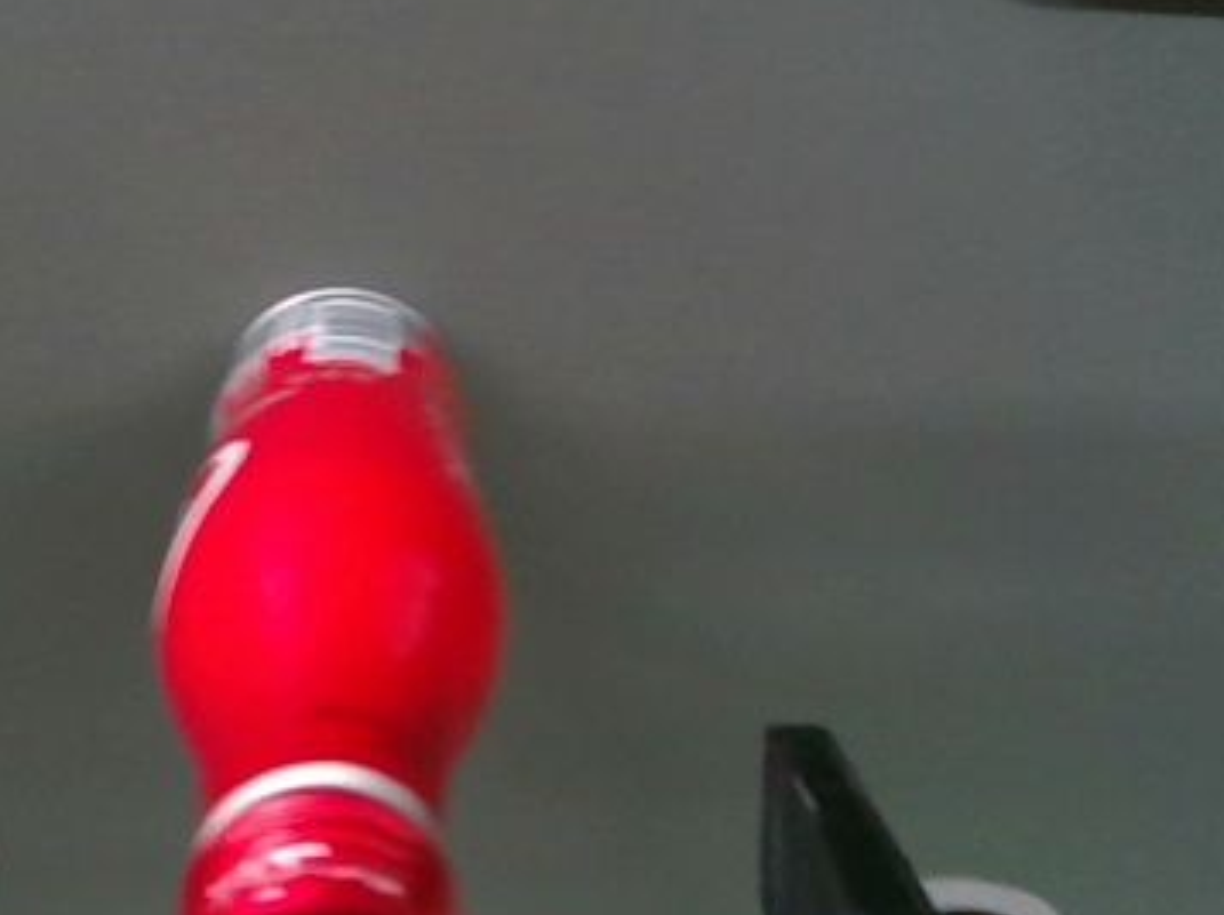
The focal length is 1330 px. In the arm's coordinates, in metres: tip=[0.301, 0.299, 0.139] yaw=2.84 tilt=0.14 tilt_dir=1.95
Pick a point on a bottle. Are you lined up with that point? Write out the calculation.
Bottle: pixel (327, 652)
Where the gripper would land: (354, 678)
Gap right in the image ≈ -0.003 m
Gap up in the image ≈ 0.001 m
Image right, in the arm's axes = (cos(yaw), sin(yaw)) = (cos(2.84), sin(2.84)) = (-0.955, 0.297)
Image up, in the arm's axes = (-sin(yaw), cos(yaw)) = (-0.297, -0.955)
Move = gap right · image right + gap up · image up = -0.003 · (-0.955, 0.297) + 0.001 · (-0.297, -0.955) = (0.003, -0.002) m
Target = tip + move = (0.301, 0.299) + (0.003, -0.002) = (0.304, 0.297) m
Length of the move = √(0.003² + (-0.002)²) = 0.004 m
Lined up (within 0.02 m)? 0.004 < 0.02, so yes
